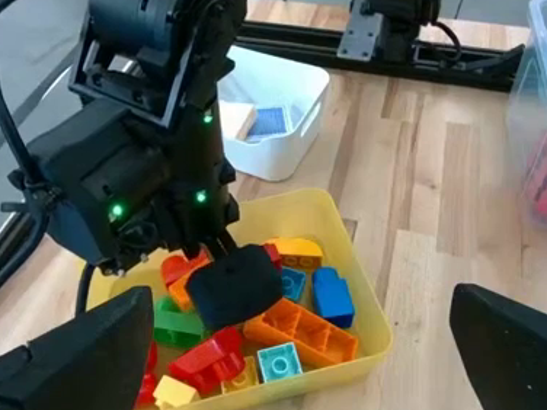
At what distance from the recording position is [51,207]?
24.6 centimetres

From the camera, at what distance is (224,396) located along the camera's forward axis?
1.198 ft

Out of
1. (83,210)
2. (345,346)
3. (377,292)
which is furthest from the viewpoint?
(377,292)

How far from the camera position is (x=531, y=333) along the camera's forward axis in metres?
0.080

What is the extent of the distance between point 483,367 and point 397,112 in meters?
0.607

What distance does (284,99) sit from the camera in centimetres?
63.8

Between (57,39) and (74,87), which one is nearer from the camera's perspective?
(74,87)

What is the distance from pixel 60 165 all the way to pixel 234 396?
0.779ft

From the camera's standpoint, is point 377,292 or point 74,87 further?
point 377,292

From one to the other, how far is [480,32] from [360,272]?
0.551 metres

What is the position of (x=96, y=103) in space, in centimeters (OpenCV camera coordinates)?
(-9.8, -5.6, 25.9)

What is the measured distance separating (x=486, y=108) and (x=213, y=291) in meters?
0.522

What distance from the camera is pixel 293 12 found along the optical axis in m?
0.821

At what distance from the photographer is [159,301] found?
0.454m

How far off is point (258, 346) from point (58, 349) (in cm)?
36.6

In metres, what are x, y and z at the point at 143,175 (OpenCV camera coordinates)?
(-0.072, -0.016, 0.259)

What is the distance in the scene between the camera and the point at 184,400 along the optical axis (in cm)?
38.4

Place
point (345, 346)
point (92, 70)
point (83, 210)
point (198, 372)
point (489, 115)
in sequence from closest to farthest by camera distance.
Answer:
point (83, 210) → point (92, 70) → point (198, 372) → point (345, 346) → point (489, 115)

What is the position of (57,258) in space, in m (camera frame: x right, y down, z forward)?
(-0.242, 0.060, 0.518)

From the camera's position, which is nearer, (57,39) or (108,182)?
(108,182)

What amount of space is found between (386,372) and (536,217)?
26.0 cm

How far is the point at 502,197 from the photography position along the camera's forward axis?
1.839 feet

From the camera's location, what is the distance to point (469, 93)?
68.6 cm
